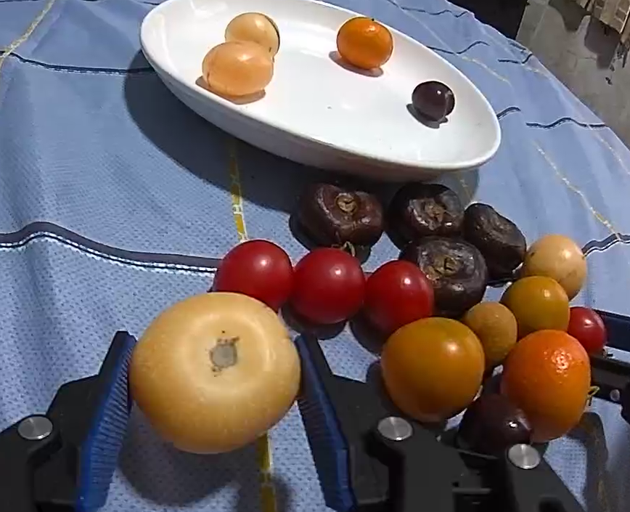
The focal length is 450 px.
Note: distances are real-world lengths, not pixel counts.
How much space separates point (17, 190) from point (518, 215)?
0.30 metres

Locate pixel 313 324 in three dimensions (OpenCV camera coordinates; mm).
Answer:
(0, 27, 177)

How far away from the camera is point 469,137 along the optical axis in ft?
0.98

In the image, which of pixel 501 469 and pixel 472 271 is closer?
pixel 501 469

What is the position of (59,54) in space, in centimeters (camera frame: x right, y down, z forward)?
(-18.1, -15.0, 26.3)

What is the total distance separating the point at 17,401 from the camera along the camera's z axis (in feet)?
0.38

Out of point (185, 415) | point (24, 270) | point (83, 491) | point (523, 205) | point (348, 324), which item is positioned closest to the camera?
point (83, 491)

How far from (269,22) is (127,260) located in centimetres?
21.2

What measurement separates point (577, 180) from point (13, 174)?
436 mm

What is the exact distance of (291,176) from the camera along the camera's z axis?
0.24 meters

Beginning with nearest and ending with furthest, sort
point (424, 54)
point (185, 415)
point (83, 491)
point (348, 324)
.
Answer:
point (83, 491)
point (185, 415)
point (348, 324)
point (424, 54)

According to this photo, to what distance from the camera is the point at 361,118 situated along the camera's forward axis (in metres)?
0.29

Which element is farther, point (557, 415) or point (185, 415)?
point (557, 415)

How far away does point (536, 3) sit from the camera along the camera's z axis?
4.941 ft

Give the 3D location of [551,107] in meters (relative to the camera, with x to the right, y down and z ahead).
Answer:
(0.297, -0.169, 0.467)

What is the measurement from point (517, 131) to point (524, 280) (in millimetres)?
224

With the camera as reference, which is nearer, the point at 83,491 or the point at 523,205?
the point at 83,491

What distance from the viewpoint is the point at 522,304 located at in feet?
0.62

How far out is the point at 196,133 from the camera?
0.24 meters

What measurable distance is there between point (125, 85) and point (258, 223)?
143 millimetres

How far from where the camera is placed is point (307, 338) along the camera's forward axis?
119 millimetres

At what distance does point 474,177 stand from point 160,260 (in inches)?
8.95

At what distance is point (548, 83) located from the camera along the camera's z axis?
0.51 m
